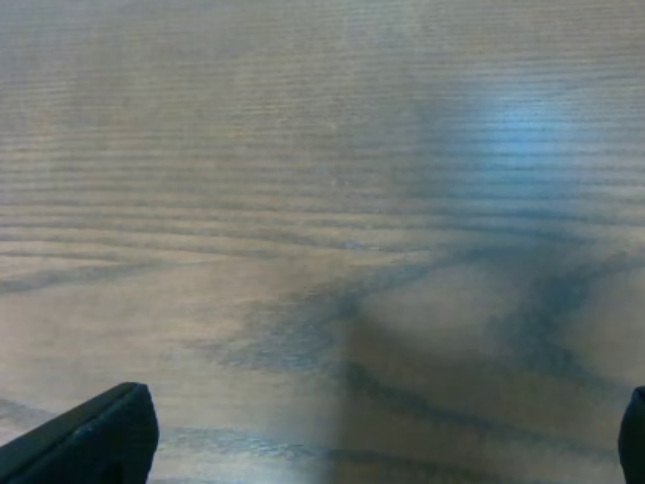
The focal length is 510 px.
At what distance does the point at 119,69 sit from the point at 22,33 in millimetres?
75

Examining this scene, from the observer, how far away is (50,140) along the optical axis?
0.272 meters

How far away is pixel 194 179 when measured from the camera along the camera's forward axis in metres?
0.244

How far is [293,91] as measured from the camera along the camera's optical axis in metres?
0.253

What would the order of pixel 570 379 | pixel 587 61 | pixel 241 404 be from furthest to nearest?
pixel 587 61 > pixel 241 404 > pixel 570 379

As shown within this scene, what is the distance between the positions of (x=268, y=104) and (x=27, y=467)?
20.8cm

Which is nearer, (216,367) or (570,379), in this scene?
(570,379)

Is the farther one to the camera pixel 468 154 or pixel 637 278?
pixel 468 154

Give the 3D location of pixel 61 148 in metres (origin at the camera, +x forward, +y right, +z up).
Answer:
(0.269, -0.129, 0.047)

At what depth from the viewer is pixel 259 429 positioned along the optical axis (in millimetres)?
195

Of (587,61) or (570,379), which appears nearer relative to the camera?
(570,379)

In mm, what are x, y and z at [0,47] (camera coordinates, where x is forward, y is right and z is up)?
(308, -182, 111)

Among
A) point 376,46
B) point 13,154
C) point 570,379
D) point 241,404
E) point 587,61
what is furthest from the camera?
point 13,154

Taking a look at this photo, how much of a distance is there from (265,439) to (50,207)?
0.501 ft

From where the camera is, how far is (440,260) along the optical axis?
0.669ft

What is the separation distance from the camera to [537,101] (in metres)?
0.223

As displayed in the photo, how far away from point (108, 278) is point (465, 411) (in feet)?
0.526

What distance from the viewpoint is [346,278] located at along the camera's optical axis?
210 mm

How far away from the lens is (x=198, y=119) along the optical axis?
258 mm

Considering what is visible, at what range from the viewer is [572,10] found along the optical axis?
0.781 feet

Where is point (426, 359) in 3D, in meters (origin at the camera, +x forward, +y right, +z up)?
(0.190, 0.040, -0.044)

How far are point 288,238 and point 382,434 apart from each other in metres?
0.088

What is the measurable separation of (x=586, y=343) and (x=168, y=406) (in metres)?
0.161
